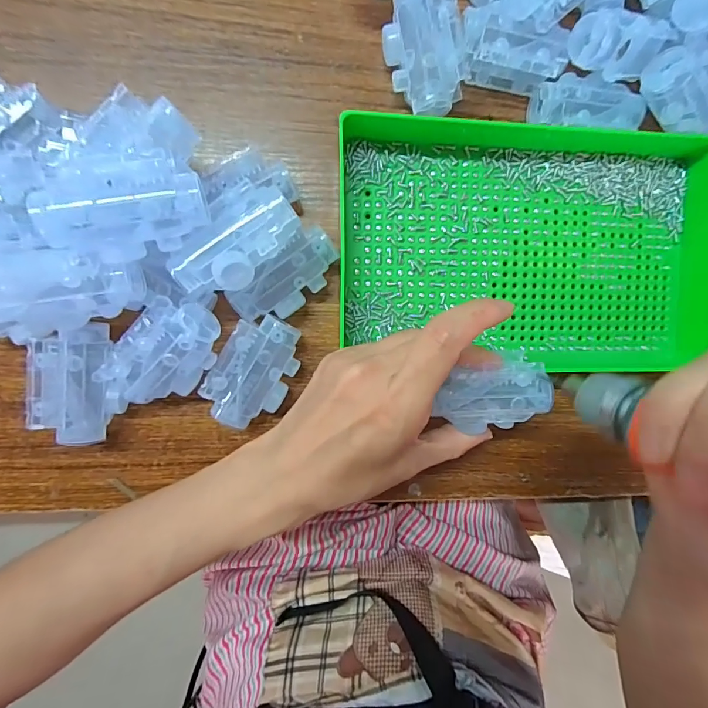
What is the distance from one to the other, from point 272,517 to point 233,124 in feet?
0.764

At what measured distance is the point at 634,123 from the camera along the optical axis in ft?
0.821

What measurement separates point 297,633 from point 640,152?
1.454 feet

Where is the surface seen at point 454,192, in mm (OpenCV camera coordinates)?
(66, -104, 258)

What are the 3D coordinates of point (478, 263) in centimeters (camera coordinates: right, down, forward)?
(8.3, -5.9, 26.2)

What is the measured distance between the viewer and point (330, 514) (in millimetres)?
342

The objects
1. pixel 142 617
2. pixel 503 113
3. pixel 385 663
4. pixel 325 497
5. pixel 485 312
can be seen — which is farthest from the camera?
pixel 142 617

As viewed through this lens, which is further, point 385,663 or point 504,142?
point 385,663

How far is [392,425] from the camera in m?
0.178

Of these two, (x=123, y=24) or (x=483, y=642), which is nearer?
(x=123, y=24)

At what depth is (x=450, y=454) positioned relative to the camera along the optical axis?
0.746 ft

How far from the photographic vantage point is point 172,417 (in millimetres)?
266

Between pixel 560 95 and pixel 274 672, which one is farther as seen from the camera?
pixel 274 672

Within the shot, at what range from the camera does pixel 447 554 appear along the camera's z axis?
0.378 m

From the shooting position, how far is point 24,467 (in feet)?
0.853

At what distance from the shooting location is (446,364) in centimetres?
17.2

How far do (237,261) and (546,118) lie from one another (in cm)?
21.3

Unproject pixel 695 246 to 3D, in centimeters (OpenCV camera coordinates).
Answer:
(22.9, -7.2, 25.8)

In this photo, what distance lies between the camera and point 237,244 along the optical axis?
0.207m

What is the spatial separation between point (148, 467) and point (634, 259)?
0.355 metres

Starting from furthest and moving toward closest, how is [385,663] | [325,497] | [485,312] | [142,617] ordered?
[142,617], [385,663], [325,497], [485,312]

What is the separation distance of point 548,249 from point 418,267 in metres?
0.090

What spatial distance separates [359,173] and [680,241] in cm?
22.6
